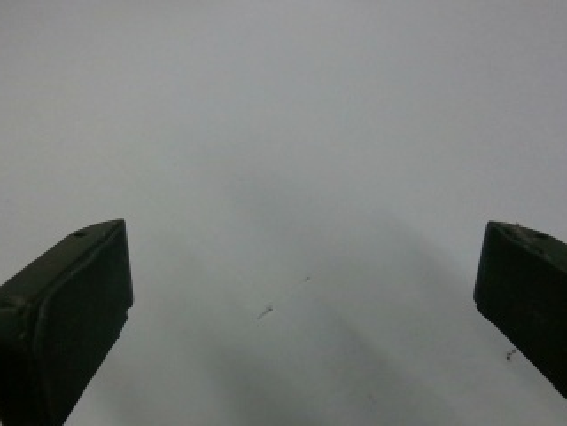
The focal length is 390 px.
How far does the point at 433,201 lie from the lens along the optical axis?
15.7 cm

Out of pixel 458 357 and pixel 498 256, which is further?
pixel 458 357

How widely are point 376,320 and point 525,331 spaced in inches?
2.23

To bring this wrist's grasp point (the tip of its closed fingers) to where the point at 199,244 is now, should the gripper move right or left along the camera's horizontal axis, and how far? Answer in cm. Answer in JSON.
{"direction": "left", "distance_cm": 3.7}

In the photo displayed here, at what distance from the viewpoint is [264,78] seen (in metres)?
0.19

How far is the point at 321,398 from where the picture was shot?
11.9cm

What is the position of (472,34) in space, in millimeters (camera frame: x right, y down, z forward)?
(103, -97, 212)

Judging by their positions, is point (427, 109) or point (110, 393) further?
point (427, 109)

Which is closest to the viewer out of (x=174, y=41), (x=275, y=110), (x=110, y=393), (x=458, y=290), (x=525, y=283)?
(x=525, y=283)

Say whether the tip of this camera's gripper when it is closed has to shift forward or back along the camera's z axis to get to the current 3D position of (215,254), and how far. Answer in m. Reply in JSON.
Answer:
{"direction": "forward", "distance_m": 0.029}

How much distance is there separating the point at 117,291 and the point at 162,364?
51 mm

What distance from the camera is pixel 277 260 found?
5.57 inches

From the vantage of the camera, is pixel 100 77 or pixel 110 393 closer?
pixel 110 393

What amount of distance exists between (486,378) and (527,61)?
0.539ft

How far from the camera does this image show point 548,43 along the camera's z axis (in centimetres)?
21.0

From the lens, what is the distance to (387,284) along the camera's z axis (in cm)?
13.9

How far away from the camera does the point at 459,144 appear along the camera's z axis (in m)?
0.17

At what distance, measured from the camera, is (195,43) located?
20.1cm

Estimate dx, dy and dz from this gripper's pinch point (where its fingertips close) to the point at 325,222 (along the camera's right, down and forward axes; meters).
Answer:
(0.011, -0.003, 0.038)

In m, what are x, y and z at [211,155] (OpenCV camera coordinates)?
(-0.031, -0.025, 0.164)

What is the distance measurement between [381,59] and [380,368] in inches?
5.90

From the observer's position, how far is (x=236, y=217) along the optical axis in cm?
15.0

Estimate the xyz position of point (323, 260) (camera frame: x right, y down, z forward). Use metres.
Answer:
(0.015, 0.017, 0.142)

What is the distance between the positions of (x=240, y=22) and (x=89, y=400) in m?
0.19

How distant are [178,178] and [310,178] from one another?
0.06m

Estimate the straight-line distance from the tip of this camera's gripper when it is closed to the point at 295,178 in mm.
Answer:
52

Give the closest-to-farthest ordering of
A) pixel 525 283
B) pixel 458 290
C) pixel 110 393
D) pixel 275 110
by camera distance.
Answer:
1. pixel 525 283
2. pixel 110 393
3. pixel 458 290
4. pixel 275 110
